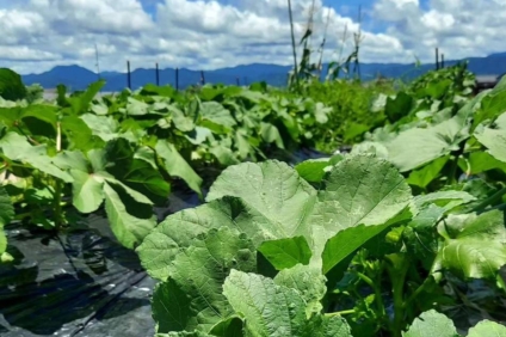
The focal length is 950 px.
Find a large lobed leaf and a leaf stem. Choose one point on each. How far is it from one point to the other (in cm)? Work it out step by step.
Large lobed leaf: at (289, 213), depth ≈ 117.4 cm
Leaf stem: at (495, 196), depth ≈ 138.6 cm
Difference across the image ≈ 30.3 cm
Depth difference = 138.6 − 117.4 = 21.2 cm
Total distance = √(difference across the image² + depth difference²) = √(30.3² + 21.2²) = 37.0 cm
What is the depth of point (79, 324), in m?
1.523
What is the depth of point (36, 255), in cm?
170.9
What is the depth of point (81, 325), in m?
1.522
